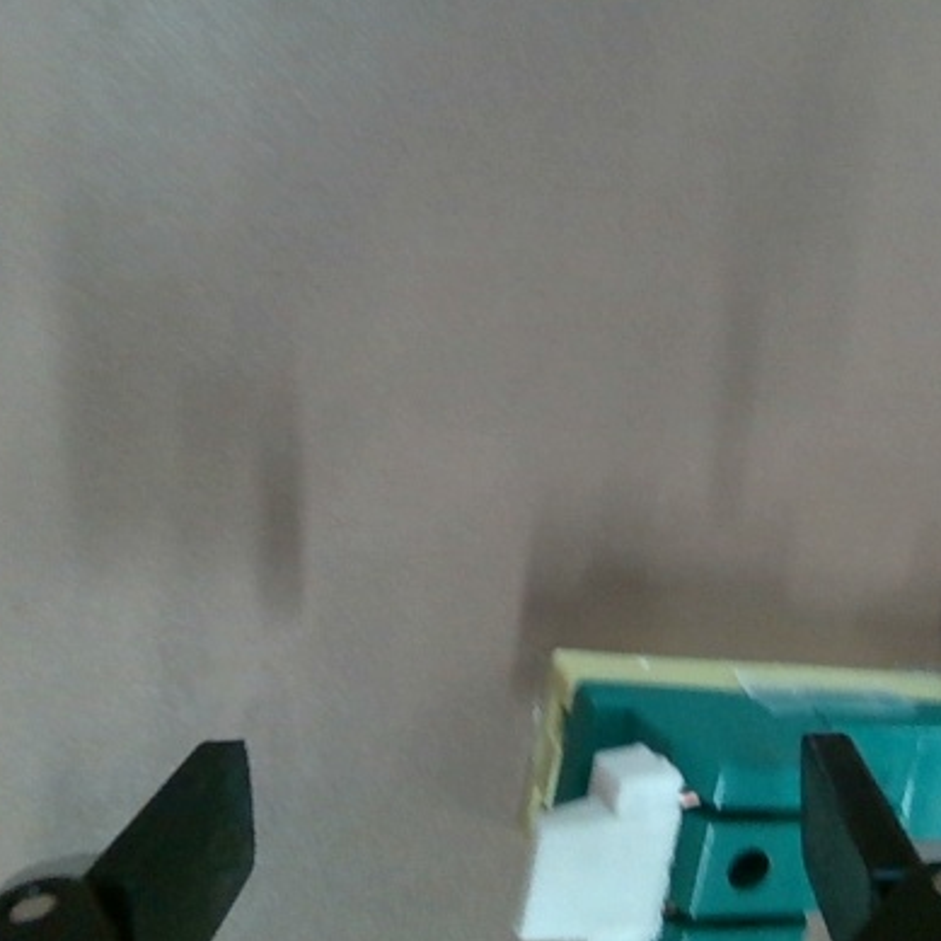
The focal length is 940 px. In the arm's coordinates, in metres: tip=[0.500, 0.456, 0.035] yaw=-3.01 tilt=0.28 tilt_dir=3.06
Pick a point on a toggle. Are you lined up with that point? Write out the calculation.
Toggle: at (596, 886)
Where the gripper would land: (486, 659)
Gap right in the picture ≈ 0.011 m
Gap up in the picture ≈ -0.025 m
Picture right, in the arm's axes = (cos(yaw), sin(yaw)) = (cos(-3.01), sin(-3.01)) = (-0.991, -0.131)
Picture up, in the arm's axes = (-sin(yaw), cos(yaw)) = (0.131, -0.991)
Move = gap right × picture right + gap up × picture up = 0.011 × (-0.991, -0.131) + (-0.025) × (0.131, -0.991) = (-0.014, 0.023) m
New position = tip + move = (0.500, 0.456) + (-0.014, 0.023) = (0.486, 0.479) m
Length of the move = √((-0.014)² + 0.023²) = 0.027 m
Lined up (within 0.02 m)? 0.027 ≥ 0.02, so no
